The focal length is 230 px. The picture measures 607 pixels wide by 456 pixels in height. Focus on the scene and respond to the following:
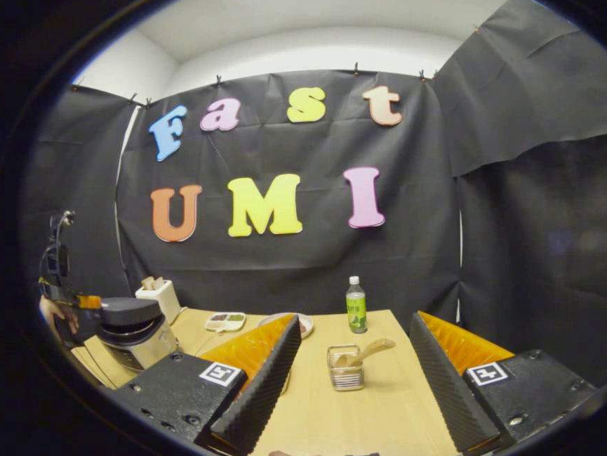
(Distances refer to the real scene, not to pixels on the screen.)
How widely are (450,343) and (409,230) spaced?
0.91m

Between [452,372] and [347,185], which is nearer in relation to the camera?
[452,372]

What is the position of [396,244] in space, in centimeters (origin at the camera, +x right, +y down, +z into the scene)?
(40.1, 8.1, 91.7)

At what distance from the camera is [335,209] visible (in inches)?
37.93

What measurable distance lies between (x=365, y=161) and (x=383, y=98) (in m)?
0.44

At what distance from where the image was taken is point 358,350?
40.8cm

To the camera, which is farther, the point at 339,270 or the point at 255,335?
the point at 339,270

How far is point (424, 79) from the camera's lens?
88.5 cm

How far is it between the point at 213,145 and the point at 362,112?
2.492 feet

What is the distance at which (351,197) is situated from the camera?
3.108 ft

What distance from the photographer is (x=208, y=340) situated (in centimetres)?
63.5

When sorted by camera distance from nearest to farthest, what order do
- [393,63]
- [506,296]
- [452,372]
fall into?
[452,372] < [506,296] < [393,63]

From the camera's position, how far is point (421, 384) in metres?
0.31

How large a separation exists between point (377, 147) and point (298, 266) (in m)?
0.71

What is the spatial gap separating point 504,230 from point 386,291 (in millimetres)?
592

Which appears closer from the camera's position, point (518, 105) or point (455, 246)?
point (518, 105)

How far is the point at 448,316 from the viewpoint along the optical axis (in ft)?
2.85

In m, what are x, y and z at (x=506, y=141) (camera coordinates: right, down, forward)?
(0.665, -0.351, 0.475)

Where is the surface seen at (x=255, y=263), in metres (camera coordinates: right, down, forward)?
(-0.225, 0.181, 0.998)

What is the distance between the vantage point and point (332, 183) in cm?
97.3

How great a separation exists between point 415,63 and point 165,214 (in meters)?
1.74

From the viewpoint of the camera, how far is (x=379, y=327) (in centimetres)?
64.8

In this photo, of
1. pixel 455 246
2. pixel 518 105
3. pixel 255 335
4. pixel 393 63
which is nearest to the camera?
pixel 255 335
